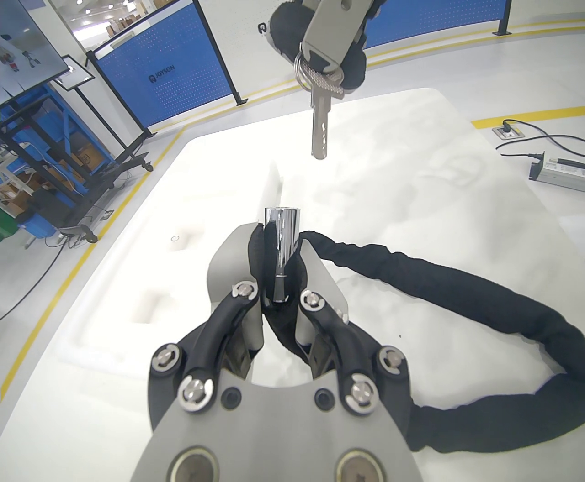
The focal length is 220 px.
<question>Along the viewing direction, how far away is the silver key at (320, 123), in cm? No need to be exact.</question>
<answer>11 centimeters</answer>
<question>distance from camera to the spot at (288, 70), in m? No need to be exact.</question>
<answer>2.50 meters</answer>
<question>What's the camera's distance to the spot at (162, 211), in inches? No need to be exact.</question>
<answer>13 inches</answer>
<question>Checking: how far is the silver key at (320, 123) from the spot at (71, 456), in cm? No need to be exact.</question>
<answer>34 centimeters</answer>
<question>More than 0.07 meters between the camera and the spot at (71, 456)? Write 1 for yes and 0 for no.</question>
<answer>1</answer>
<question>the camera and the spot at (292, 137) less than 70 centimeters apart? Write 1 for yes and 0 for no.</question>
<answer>1</answer>
